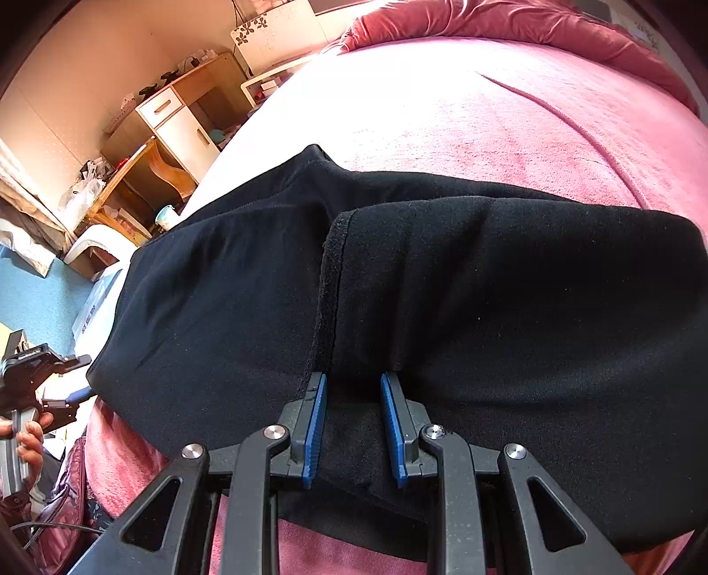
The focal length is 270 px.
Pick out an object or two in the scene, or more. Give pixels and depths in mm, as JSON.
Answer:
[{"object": "white cabinet", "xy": [186, 128], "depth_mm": 980}, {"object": "wooden desk", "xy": [146, 163], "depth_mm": 878}, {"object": "bed", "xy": [509, 110], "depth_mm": 182}]

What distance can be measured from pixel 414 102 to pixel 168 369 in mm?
346

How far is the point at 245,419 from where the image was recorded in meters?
0.130

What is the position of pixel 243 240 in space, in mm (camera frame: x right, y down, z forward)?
(-77, -49, 180)

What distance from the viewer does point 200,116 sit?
1.398 meters

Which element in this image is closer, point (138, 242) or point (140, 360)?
point (140, 360)

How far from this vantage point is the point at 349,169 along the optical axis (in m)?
0.197

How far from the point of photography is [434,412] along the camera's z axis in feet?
0.347

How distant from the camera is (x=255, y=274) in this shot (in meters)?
0.165

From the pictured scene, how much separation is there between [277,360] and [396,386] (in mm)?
68

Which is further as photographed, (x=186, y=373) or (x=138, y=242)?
(x=138, y=242)

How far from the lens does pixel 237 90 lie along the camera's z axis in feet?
4.406

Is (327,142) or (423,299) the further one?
(327,142)

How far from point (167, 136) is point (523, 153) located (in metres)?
1.438

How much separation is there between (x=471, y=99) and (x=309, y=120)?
0.203 metres

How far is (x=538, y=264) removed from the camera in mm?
90

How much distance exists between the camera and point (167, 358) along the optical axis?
163 mm

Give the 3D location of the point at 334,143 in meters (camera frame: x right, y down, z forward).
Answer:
(-0.015, -0.159, 0.228)
